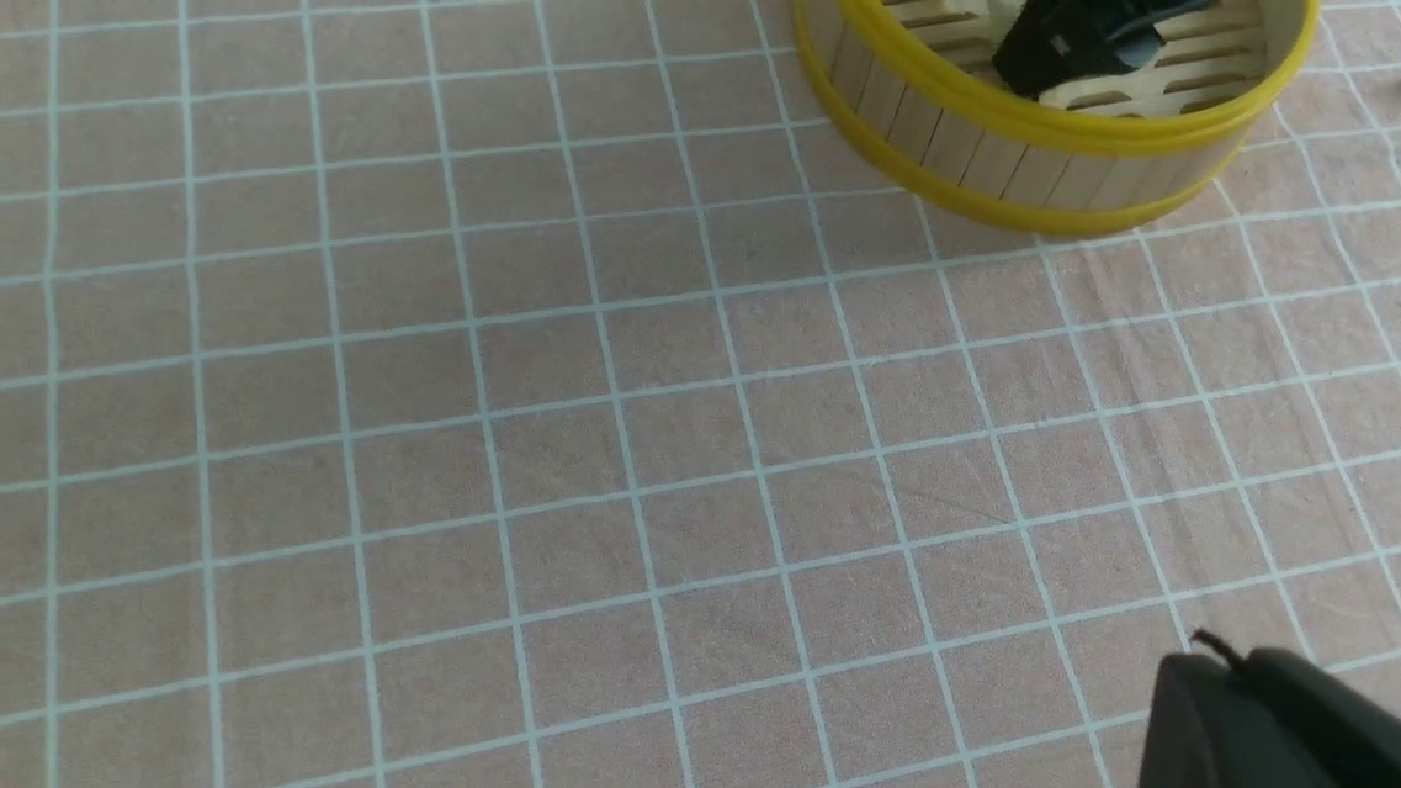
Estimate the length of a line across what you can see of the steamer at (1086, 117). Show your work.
True size ≈ 17.8 cm
Edge pixels: (831, 117), (1256, 117)
Apparent size = 1256 − 831 = 425 px
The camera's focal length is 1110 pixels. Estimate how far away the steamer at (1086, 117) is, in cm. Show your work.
Distance from the camera = focal length × true size / apparent size = 1110 × 17.8 / 425 = 46.5 cm
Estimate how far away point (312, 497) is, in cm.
40.6
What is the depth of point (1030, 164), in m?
0.46
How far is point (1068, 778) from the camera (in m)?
0.41
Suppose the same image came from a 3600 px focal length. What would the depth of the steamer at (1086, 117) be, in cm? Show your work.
Distance from the camera = focal length × true size / apparent size = 3600 × 17.8 / 425 = 150.8 cm
